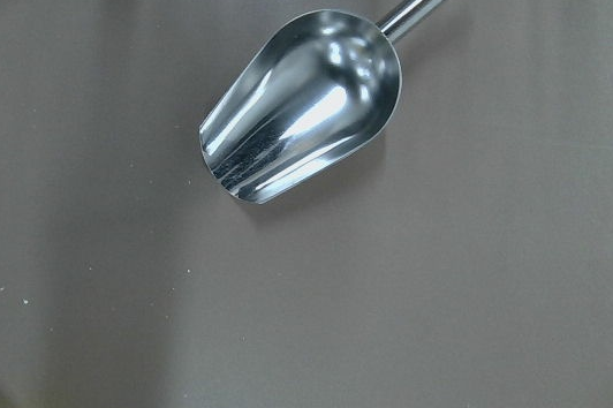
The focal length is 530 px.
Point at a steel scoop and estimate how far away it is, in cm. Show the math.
Location: (300, 104)
Endpoints: (326, 9), (390, 116)
Apparent size = √((390 - 326)² + (116 - 9)²) = 125 px
Physical size ≈ 8.2 cm
Distance = focal length · physical size / apparent size = 530 · 8.2 / 125 = 34.8 cm
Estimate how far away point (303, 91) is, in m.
0.362
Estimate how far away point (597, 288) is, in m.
0.376
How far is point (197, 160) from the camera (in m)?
0.385
